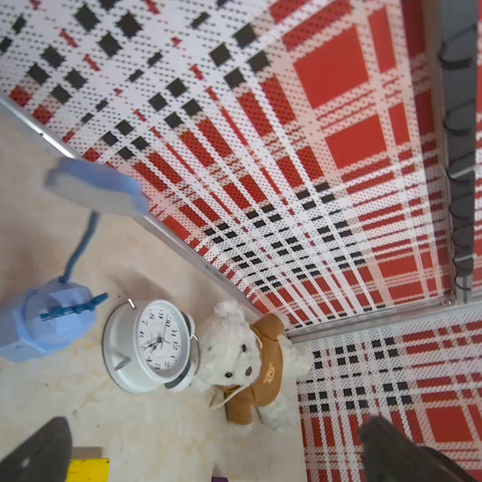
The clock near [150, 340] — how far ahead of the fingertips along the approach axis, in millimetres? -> Roughly 242 mm ahead of the tips.
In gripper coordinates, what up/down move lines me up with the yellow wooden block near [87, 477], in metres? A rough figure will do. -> The gripper should go 0.23 m down.
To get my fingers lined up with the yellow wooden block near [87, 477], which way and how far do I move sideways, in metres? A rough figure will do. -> 0.13 m to the left, roughly.
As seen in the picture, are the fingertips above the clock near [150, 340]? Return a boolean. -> False.
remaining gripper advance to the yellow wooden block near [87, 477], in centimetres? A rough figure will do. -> 12 cm.
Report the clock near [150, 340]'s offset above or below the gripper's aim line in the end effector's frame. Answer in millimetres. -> You'd move 168 mm down.
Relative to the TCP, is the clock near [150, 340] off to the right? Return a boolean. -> False
